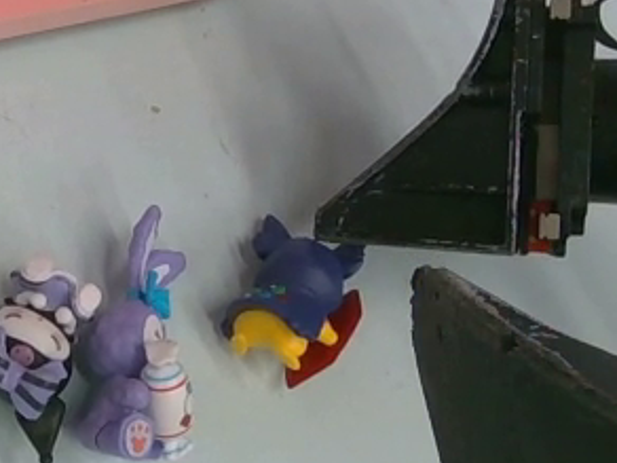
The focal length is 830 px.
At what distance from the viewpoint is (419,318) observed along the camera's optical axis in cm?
15.2

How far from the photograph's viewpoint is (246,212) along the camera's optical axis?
1.223 feet

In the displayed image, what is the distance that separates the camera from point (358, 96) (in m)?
0.443

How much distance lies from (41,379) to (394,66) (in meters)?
0.286

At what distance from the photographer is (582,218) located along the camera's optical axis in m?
0.314

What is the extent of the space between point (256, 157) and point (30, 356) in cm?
16.3

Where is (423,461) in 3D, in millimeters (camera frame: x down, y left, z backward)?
(98, -48, -370)

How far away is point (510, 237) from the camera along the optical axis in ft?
1.048

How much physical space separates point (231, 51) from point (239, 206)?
0.285ft

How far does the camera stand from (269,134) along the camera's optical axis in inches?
15.70

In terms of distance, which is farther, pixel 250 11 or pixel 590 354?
pixel 250 11

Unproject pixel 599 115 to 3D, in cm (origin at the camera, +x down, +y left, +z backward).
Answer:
(-4.3, -10.4, -31.7)

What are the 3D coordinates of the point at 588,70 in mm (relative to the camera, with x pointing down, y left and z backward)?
(-58, -98, -310)

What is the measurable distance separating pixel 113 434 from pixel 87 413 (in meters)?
0.018

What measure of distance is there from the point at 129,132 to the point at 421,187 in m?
0.127

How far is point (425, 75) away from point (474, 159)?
0.167 meters

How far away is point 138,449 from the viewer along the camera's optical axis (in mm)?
267

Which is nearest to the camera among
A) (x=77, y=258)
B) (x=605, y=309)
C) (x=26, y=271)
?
(x=26, y=271)

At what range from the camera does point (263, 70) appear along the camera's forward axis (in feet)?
1.360

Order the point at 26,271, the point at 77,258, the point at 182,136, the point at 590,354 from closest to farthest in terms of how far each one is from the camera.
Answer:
the point at 590,354 < the point at 26,271 < the point at 77,258 < the point at 182,136

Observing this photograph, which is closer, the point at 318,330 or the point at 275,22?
the point at 318,330

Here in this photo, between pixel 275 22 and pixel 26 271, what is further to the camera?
pixel 275 22

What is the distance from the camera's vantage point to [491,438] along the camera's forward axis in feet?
0.391
